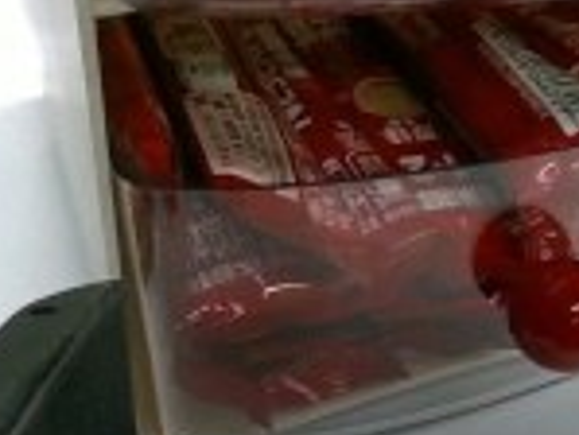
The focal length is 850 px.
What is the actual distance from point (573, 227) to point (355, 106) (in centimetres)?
4.6

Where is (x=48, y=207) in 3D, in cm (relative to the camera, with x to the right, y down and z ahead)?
(-6.2, -0.2, 22.7)

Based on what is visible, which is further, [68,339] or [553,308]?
[553,308]

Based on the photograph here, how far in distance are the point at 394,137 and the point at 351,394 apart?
0.152 ft

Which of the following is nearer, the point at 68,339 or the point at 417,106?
the point at 68,339

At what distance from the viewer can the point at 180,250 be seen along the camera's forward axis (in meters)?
0.116

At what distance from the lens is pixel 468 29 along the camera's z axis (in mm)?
158

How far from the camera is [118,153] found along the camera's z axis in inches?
4.45

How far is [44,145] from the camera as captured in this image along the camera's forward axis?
0.810 ft

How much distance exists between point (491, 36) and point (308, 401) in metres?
0.074

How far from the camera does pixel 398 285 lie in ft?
0.441

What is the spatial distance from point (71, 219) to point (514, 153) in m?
0.127

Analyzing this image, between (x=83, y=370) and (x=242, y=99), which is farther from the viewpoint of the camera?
(x=242, y=99)

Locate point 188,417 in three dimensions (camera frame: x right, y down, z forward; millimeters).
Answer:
(-16, 33, 139)

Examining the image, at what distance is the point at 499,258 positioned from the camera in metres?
0.131

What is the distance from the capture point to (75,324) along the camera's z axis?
0.089 meters

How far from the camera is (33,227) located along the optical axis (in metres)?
0.221

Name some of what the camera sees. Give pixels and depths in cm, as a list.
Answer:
- red round knob (557, 312): 12.0 cm
